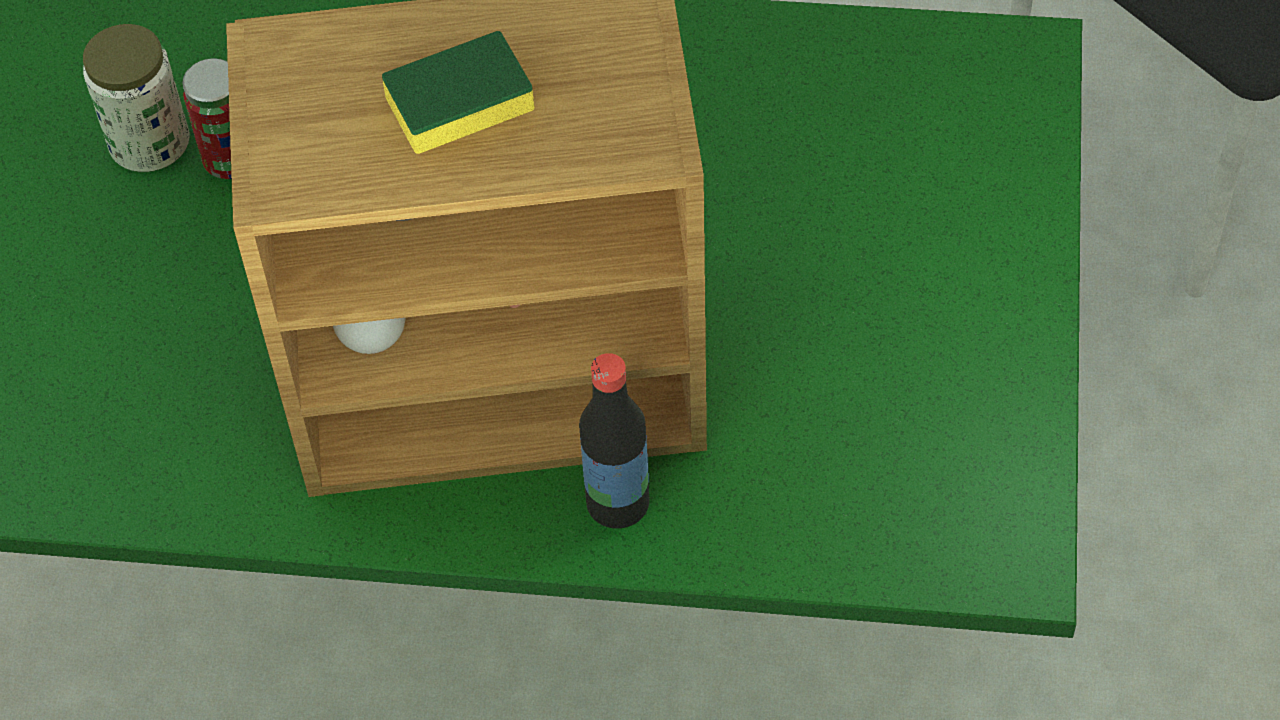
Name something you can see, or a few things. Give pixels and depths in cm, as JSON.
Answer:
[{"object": "bottle", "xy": [614, 448], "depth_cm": 220.5}]

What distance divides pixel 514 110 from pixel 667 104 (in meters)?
0.127

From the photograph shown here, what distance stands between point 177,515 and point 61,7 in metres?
0.671

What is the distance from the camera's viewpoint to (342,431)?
7.788 ft

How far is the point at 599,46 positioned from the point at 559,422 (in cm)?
43.5

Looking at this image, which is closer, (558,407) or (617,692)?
(558,407)

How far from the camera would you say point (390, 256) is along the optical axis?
214.3 cm

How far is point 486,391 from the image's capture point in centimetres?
223.7

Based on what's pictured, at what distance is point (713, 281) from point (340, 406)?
441 millimetres

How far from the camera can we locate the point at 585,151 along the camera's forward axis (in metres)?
2.025

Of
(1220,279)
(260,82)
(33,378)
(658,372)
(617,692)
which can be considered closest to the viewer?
(260,82)

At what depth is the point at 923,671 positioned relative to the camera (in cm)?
314.7

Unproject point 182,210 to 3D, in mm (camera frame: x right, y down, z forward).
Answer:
(-472, -154, 2545)

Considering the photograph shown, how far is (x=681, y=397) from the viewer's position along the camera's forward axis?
7.822 ft

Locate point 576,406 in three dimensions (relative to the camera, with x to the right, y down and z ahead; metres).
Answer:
(-0.061, 0.045, 2.382)

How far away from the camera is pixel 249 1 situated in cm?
270.0

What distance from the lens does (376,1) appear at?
269.4 cm

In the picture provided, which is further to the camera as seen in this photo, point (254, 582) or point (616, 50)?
point (254, 582)
